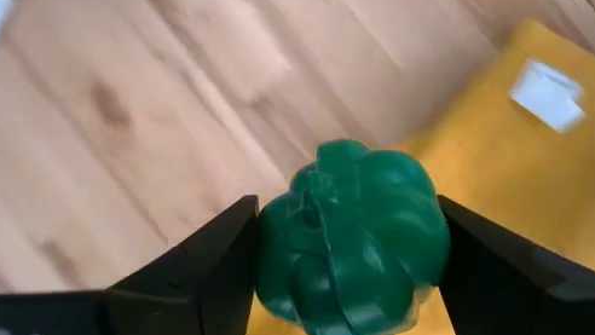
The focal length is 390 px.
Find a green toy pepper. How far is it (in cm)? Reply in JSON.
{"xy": [356, 230], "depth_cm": 8.2}
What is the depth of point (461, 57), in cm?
20.4
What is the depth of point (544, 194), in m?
0.186
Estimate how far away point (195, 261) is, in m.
0.069
